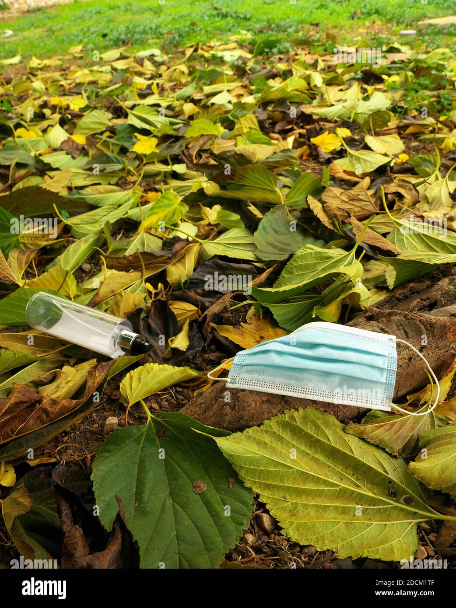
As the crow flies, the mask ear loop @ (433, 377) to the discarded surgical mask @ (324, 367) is 11 cm.
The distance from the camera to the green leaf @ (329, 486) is 67 cm.
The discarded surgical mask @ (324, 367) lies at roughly 73 cm from the camera.
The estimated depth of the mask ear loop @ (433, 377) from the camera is 74 cm.
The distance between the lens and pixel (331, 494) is 67 cm.
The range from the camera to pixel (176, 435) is 72 cm.
